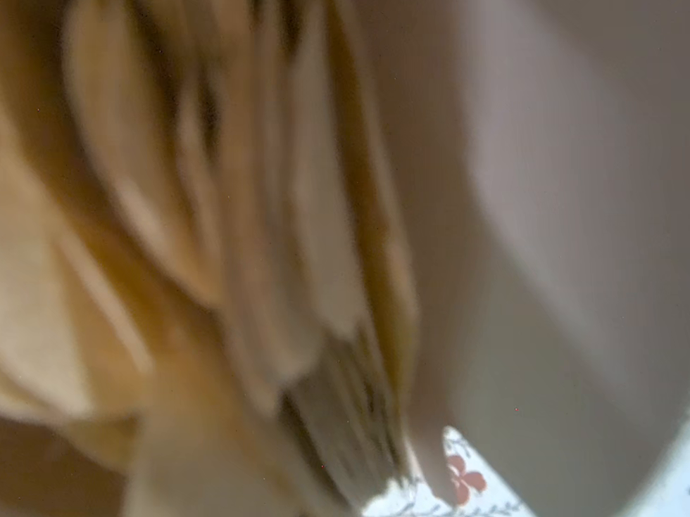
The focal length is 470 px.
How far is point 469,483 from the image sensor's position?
14.6cm

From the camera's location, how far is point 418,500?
0.15 m

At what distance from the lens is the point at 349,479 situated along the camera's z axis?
0.09 meters

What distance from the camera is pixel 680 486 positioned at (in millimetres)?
150

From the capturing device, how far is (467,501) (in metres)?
0.15

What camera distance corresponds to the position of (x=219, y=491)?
0.221ft

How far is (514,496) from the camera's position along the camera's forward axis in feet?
0.48
